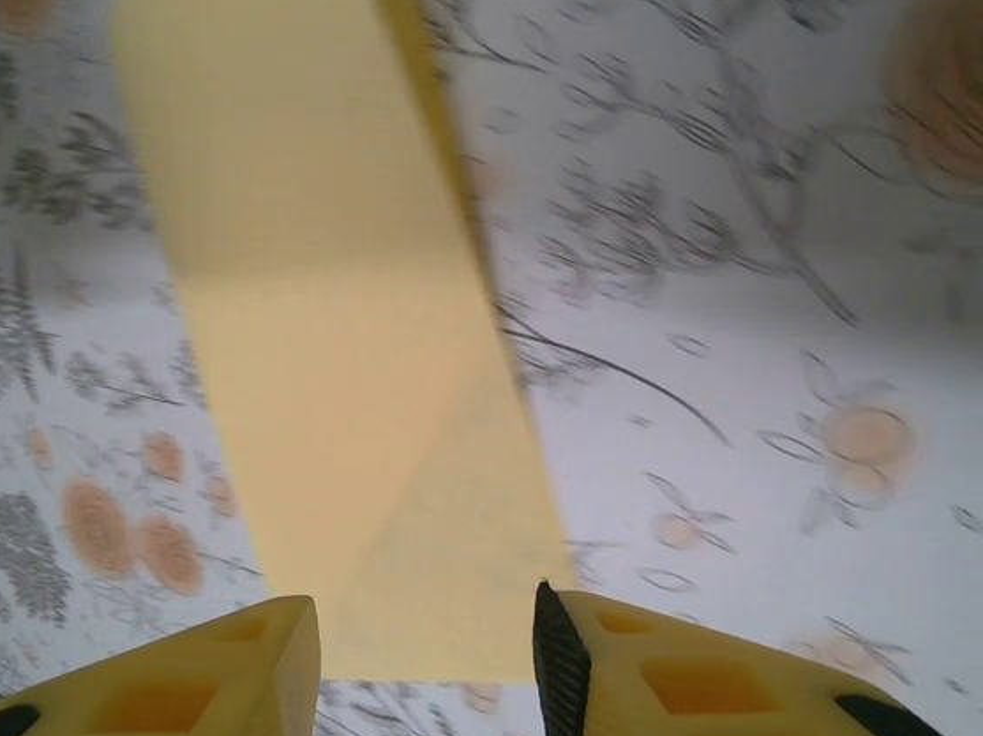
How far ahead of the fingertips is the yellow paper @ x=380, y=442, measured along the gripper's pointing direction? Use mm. Approximately 88 mm
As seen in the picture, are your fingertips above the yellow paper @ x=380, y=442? No
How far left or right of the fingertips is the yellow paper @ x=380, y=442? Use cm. 1.2 cm left
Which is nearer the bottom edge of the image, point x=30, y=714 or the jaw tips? Point x=30, y=714
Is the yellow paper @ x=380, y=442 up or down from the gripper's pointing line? Down
